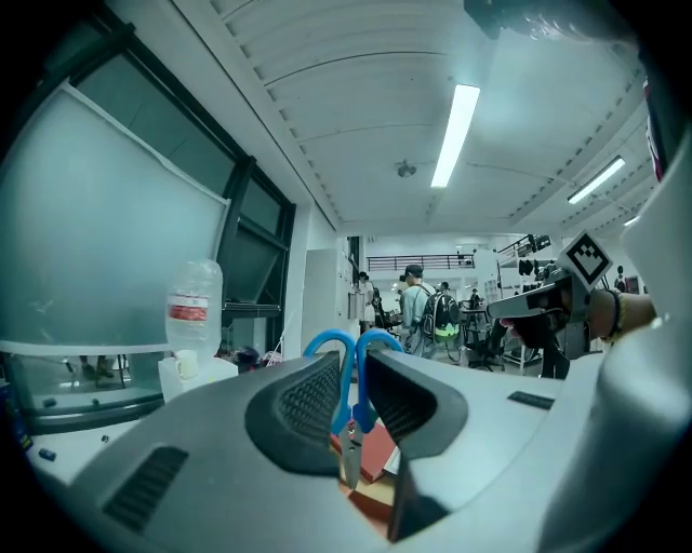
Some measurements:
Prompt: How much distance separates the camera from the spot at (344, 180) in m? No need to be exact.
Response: 2.1 m

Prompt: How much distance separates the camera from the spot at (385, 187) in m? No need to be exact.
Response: 2.2 m

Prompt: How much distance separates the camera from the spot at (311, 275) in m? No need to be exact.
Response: 1.9 m

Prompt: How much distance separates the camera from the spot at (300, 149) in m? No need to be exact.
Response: 1.6 m

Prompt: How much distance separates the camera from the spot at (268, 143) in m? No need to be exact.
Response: 1.2 m

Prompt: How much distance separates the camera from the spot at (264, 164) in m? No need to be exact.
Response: 1.4 m

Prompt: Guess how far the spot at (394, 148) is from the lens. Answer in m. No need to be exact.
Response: 1.5 m

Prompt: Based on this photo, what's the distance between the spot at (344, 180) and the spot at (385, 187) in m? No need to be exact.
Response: 0.6 m

